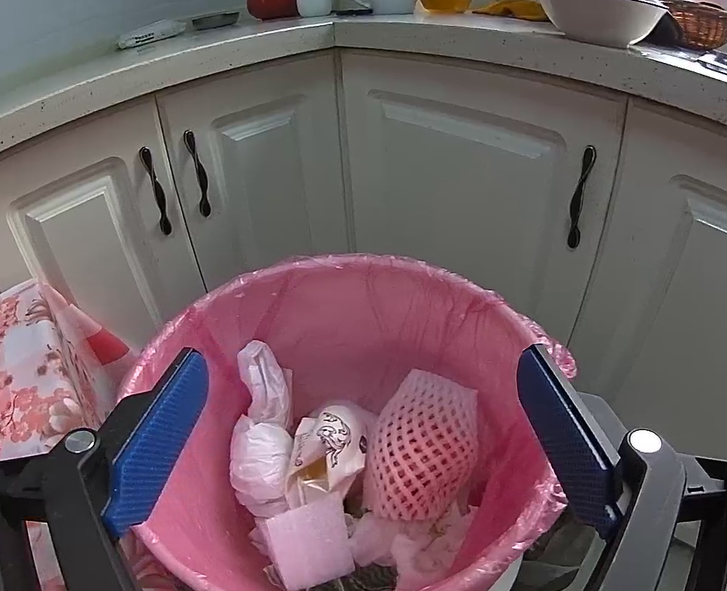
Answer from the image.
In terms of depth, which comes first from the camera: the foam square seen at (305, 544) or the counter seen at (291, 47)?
The foam square.
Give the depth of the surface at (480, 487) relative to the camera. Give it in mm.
270 mm.
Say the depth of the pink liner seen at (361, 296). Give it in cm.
30.6 cm.
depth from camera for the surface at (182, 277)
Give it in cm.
60.6 cm.
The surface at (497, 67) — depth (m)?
0.422 m.
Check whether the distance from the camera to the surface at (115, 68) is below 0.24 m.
No.
